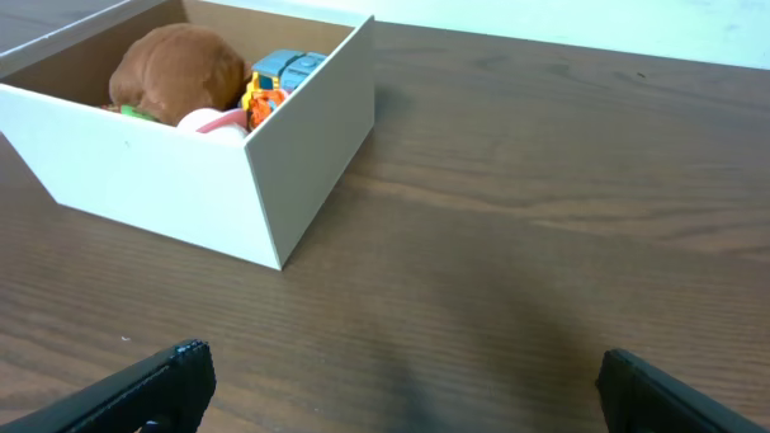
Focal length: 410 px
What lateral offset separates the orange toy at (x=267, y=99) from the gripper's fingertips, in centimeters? Left by 10.5 cm.
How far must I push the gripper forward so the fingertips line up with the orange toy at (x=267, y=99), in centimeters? 25.2 cm.
